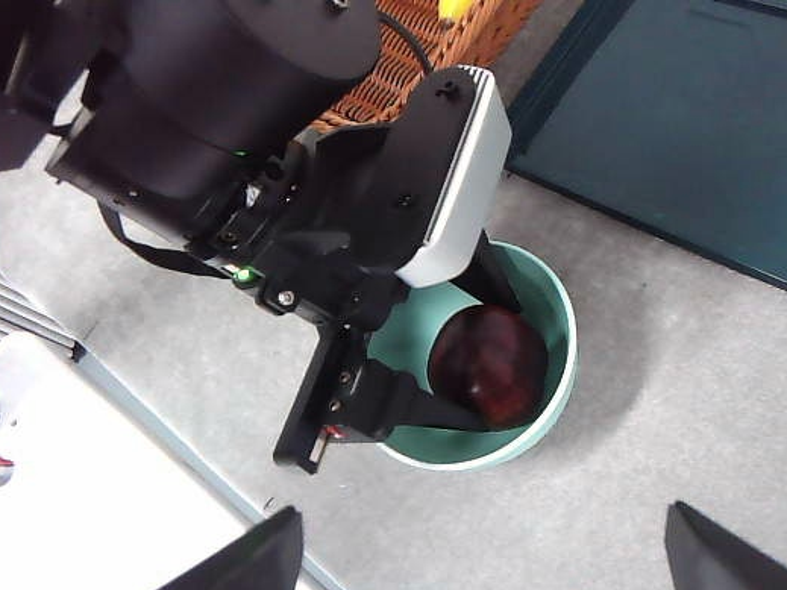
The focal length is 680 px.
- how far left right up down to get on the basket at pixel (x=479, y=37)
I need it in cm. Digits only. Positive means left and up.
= [+0.2, +10.6]
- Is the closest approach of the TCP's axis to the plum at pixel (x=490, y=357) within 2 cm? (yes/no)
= No.
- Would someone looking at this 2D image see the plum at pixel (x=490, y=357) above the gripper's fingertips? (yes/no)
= Yes.
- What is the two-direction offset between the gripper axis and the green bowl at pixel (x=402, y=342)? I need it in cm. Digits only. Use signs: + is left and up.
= [+4.4, -5.0]
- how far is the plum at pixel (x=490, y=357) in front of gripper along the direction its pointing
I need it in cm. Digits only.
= 19.2
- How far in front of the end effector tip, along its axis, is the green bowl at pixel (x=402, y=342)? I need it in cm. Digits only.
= 24.1
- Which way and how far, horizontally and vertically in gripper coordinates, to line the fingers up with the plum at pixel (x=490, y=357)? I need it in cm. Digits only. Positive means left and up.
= [-0.3, -4.0]
